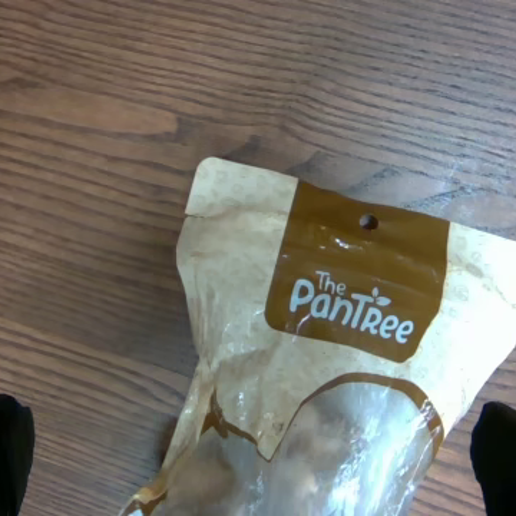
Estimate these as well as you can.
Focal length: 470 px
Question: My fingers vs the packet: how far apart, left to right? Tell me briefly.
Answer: 4.4 cm right, approximately.

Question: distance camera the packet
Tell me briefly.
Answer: Its depth is about 18.3 cm.

